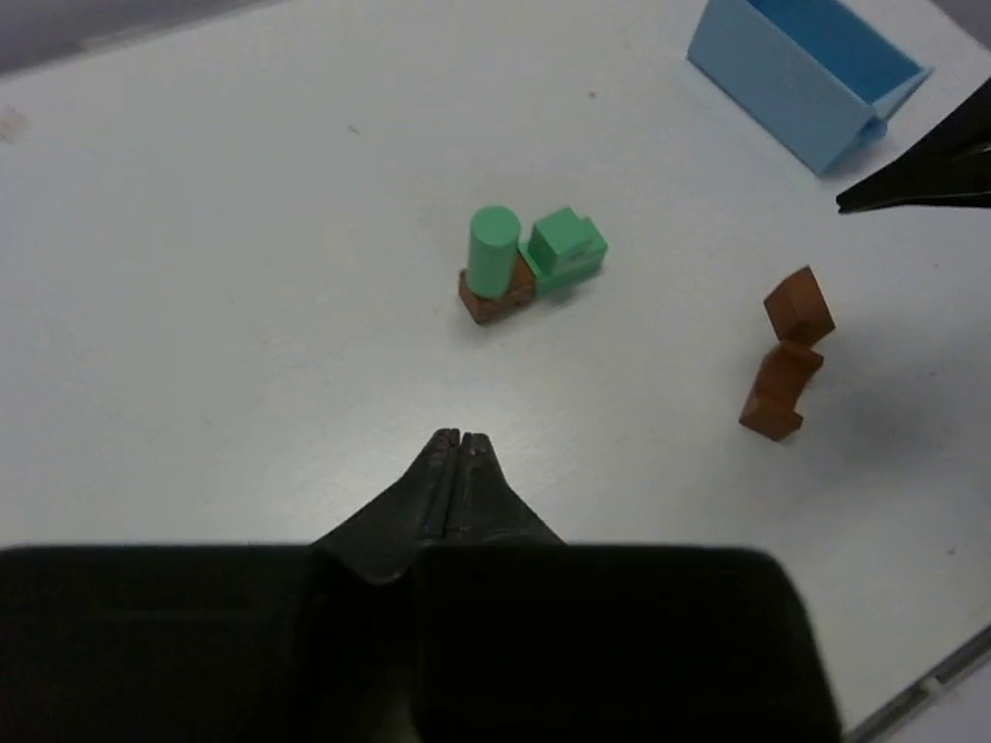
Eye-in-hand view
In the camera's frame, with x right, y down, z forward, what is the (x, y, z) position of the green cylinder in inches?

(0.2, -3.0, 13.8)

